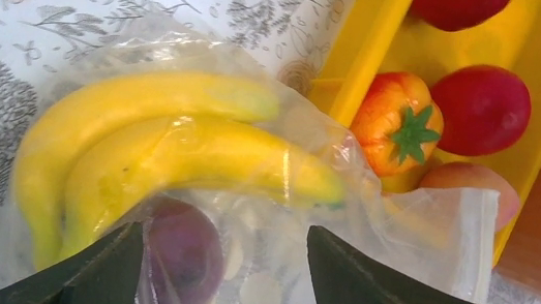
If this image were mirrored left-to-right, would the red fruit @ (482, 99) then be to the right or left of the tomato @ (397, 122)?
left
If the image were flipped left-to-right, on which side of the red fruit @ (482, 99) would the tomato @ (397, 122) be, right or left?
right
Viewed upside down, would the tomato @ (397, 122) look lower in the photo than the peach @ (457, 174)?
yes
